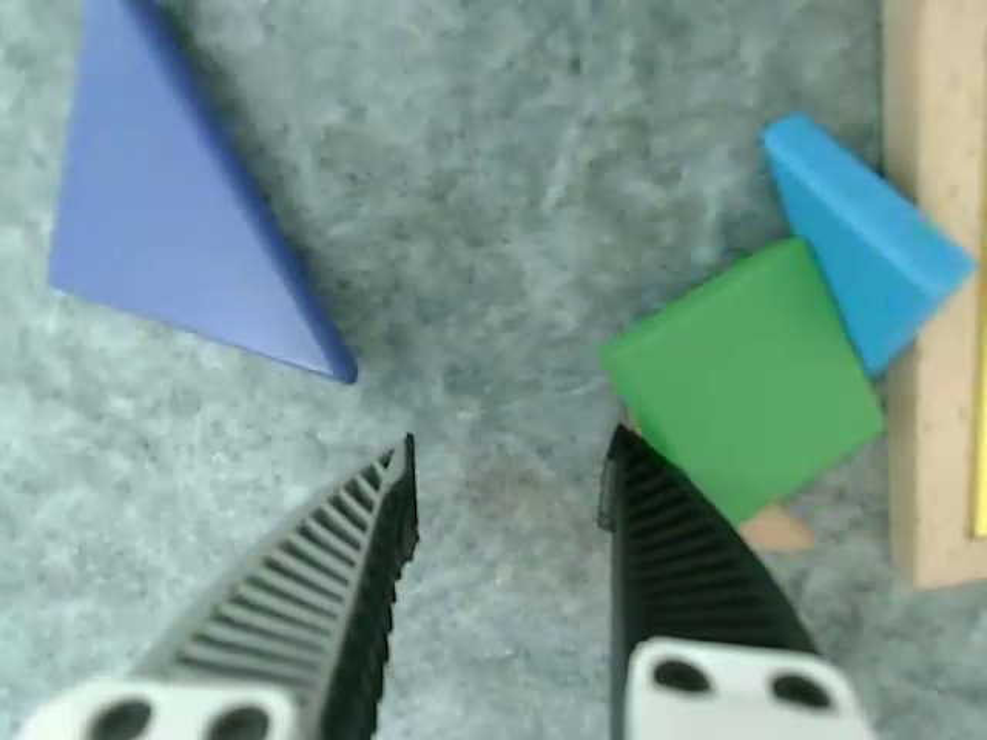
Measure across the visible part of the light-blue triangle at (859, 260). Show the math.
Actual size: about 2.6 cm
Edges: (778, 187), (926, 320)
Size in the image = sqrt((926 - 778)^2 + (320 - 187)^2) = 199 px
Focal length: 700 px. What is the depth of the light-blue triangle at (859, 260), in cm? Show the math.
Depth = focal length * actual size / size in the image = 700 * 2.6 / 199 = 9.1 cm
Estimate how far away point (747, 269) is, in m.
0.097
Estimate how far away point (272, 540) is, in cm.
9.3
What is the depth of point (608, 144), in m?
0.098
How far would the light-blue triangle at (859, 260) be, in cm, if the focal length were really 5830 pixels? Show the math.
Depth = focal length * actual size / size in the image = 5830 * 2.6 / 199 = 76.2 cm
